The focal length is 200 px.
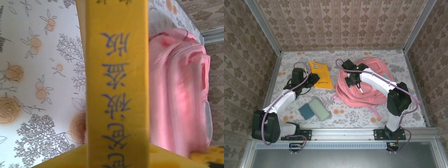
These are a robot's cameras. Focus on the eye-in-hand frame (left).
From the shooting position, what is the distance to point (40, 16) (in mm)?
237

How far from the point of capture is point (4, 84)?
0.201m

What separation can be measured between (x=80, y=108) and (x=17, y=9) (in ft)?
0.479

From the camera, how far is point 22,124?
0.214m

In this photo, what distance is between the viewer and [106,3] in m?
0.051

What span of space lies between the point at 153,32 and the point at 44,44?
293 mm

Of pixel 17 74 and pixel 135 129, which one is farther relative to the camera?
pixel 17 74

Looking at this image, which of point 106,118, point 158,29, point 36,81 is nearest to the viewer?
point 106,118

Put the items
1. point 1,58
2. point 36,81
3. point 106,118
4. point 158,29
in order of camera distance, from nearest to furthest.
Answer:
point 106,118 → point 1,58 → point 36,81 → point 158,29

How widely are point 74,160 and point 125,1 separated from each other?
2.23 inches

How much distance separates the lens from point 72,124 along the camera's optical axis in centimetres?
26.4

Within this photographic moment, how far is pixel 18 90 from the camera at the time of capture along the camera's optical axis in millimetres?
212

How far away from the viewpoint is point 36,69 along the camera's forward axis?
229 millimetres

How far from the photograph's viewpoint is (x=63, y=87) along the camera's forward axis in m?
0.257

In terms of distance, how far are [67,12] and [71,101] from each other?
0.122 metres

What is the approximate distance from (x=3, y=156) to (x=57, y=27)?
161mm

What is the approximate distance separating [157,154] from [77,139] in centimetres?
21.1

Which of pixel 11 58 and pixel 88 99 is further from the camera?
pixel 11 58

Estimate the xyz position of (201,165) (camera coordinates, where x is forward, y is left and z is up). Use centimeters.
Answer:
(6.7, -3.1, -2.8)

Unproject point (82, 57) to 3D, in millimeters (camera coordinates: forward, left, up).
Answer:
(285, 42, 39)

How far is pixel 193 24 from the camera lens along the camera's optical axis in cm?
76.4

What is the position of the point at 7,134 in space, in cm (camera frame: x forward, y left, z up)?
(20.2, 10.7, -5.2)

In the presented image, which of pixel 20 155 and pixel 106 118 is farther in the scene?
pixel 20 155
